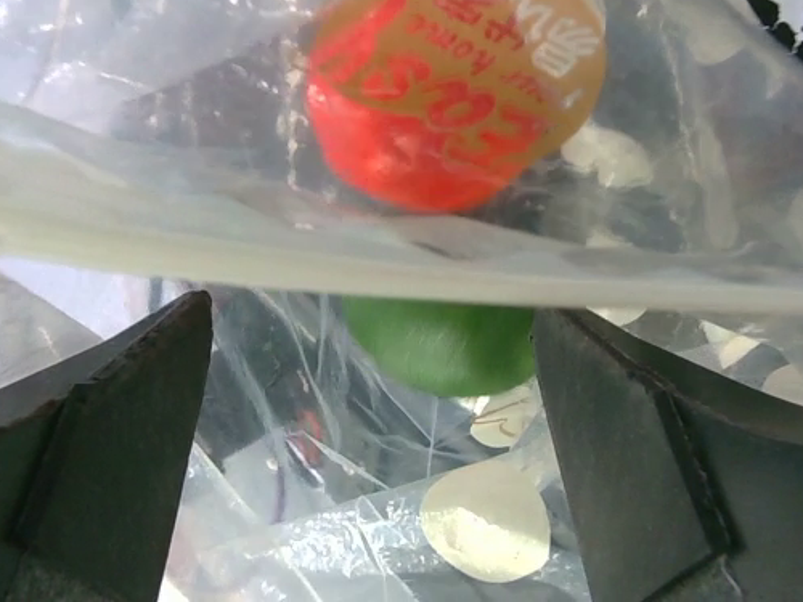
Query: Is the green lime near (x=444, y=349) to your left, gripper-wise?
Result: No
